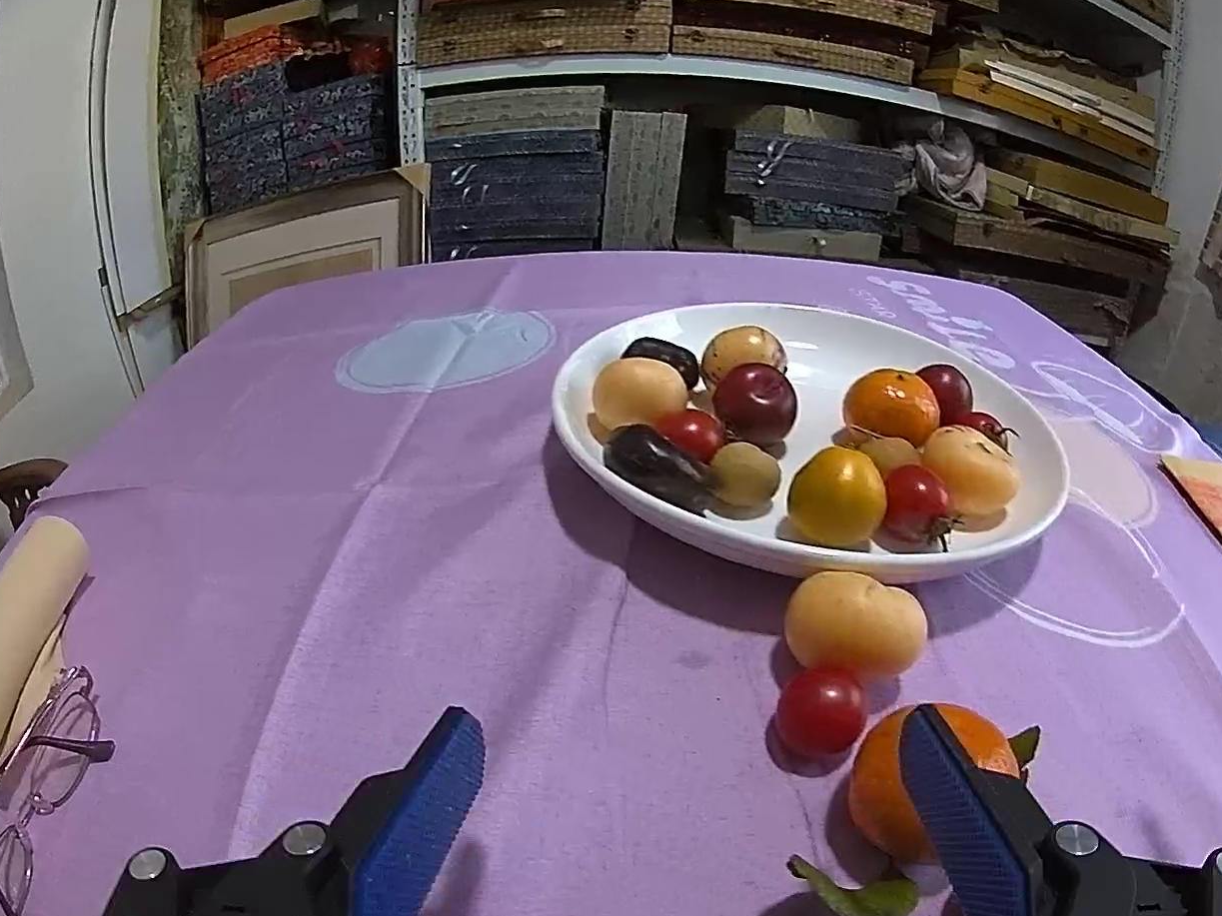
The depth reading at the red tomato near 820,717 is 16.6 cm.
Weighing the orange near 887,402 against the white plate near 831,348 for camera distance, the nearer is the orange.
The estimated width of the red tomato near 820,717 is 2.6 cm.
